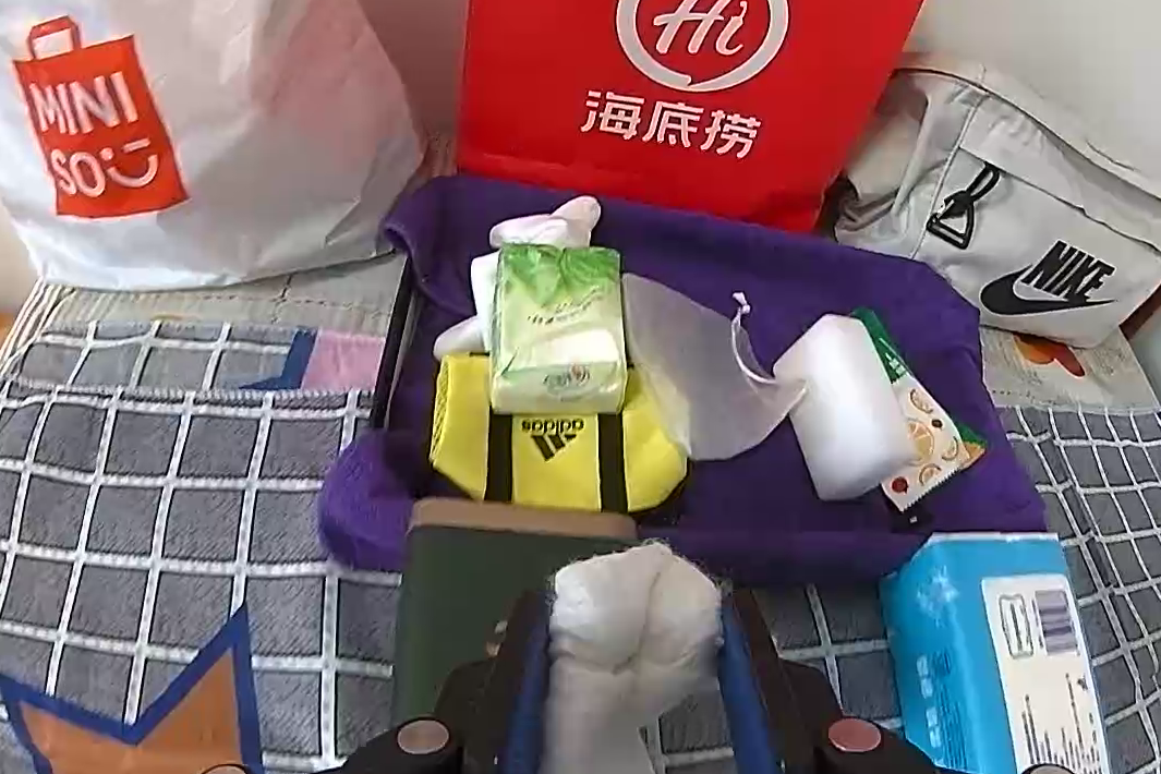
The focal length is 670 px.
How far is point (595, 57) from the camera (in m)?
0.296
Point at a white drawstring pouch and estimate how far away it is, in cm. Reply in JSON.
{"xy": [981, 182], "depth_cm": 37.5}
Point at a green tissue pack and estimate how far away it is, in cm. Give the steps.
Location: (557, 300)
Opposite edges: (493, 328), (622, 330)
Size in the image = sqrt((622 - 493)^2 + (330 - 328)^2) = 129 px
True size ≈ 5.3 cm
Distance = focal length * true size / size in the image = 670 * 5.3 / 129 = 27.5 cm
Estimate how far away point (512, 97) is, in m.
0.314
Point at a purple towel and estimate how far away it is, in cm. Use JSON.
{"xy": [811, 541], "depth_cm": 27.3}
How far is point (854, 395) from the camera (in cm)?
30.7
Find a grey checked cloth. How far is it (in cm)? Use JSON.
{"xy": [91, 551], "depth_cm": 21.9}
